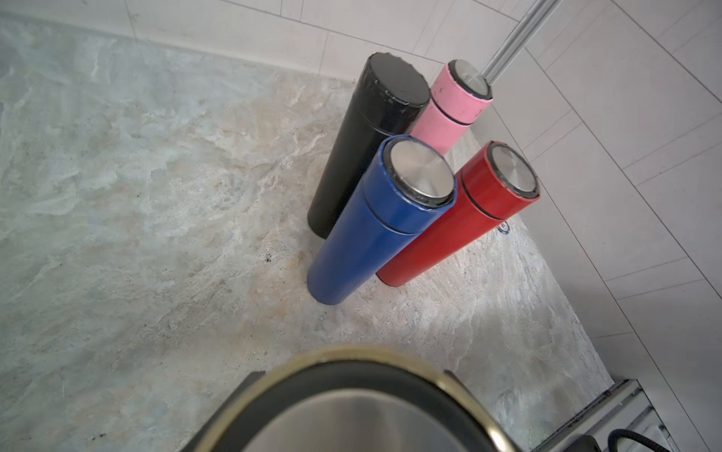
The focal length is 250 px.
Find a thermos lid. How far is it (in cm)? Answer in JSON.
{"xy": [392, 95], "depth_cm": 19.8}
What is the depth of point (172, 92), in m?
0.390
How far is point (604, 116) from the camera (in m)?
0.497
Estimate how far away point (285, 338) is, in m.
0.300
